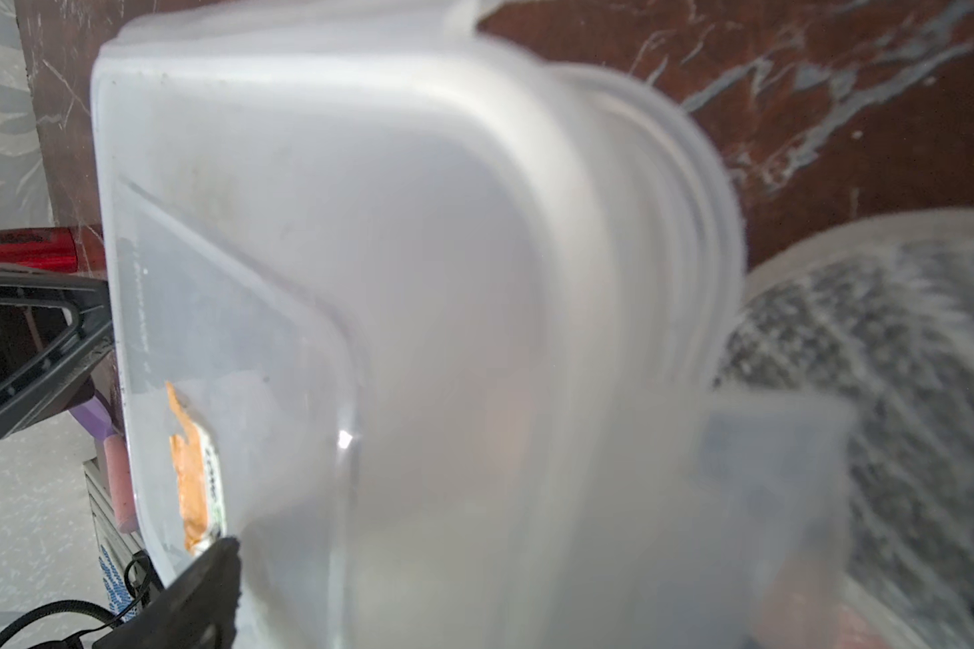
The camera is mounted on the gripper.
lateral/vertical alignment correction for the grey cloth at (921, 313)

The planar move that aligns the end effector with the grey cloth at (921, 313) is 0.090 m to the right and 0.049 m up.

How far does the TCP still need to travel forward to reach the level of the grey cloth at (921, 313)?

The fingertips would come level with the grey cloth at (921, 313) after a forward move of 0.011 m.

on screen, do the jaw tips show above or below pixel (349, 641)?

In the photo, the jaw tips are above pixel (349, 641).

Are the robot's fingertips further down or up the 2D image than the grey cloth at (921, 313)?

In the 2D image, the robot's fingertips appear further down.

